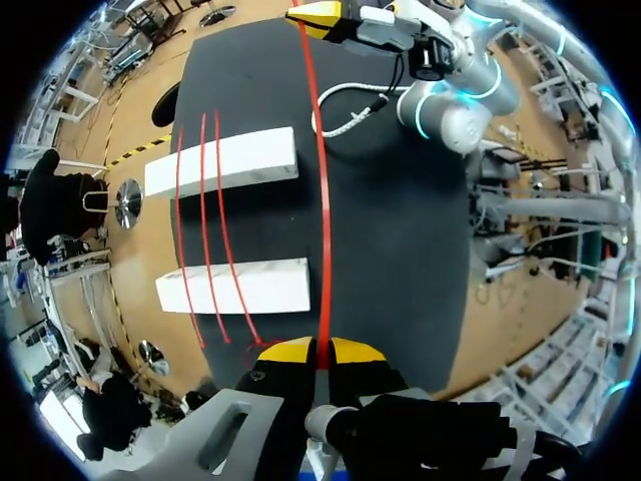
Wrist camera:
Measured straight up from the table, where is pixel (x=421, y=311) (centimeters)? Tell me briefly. Its height is 0.0 cm.
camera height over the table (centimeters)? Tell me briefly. It's 40.9 cm up.
